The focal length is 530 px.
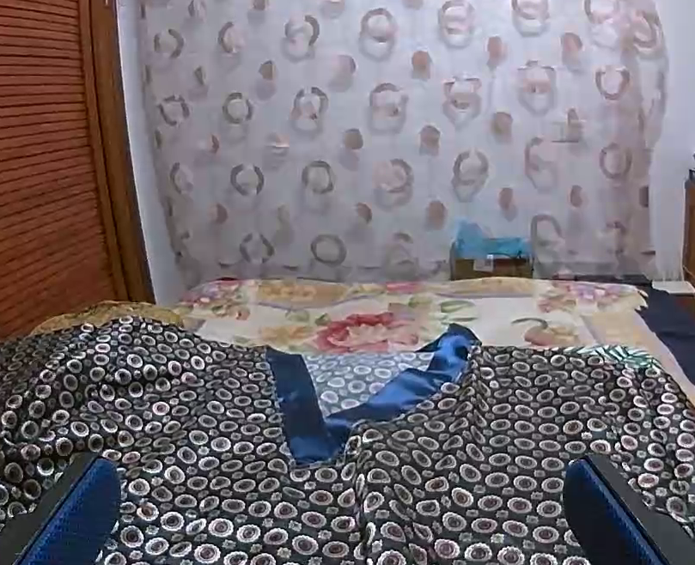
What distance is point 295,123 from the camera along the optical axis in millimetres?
2194

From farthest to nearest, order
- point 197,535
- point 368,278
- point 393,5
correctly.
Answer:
point 368,278, point 393,5, point 197,535

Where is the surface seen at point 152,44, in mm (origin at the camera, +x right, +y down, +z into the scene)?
(-895, -1114, 2186)

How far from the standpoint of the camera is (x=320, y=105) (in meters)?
2.15

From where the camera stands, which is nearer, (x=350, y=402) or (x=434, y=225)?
(x=350, y=402)

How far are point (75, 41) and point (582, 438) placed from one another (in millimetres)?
1495

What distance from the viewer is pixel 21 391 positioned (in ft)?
1.36

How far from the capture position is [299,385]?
53.8cm

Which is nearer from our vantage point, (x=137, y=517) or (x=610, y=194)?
(x=137, y=517)

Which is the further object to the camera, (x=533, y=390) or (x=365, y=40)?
(x=365, y=40)

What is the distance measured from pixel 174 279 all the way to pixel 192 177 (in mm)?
518

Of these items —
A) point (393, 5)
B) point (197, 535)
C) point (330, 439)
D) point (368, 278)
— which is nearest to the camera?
point (197, 535)

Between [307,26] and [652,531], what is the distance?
7.511 feet

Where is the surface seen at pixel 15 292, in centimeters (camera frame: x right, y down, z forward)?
(-76.2, 1.5, 106.0)

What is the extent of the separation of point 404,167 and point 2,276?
1.59 metres

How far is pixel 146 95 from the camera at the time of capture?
226.3cm

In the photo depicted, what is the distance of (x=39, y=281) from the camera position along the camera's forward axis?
1.15 meters

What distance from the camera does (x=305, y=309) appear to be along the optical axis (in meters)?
1.50

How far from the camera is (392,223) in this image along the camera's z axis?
223.7 centimetres

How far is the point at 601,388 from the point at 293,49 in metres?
2.03

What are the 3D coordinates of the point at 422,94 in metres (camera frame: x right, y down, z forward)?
(0.303, -0.767, 2.067)

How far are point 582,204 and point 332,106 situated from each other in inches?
43.55

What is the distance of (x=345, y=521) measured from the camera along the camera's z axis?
0.33 m
